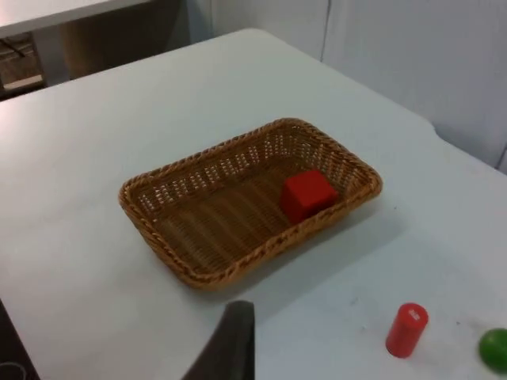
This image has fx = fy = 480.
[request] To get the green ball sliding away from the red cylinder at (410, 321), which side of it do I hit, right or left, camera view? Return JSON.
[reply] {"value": "left"}
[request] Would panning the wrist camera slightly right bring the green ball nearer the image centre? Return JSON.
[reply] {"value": "yes"}
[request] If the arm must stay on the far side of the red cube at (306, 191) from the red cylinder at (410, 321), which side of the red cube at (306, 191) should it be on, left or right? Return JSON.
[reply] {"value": "left"}
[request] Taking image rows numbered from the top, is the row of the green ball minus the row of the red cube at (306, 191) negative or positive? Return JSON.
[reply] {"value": "positive"}
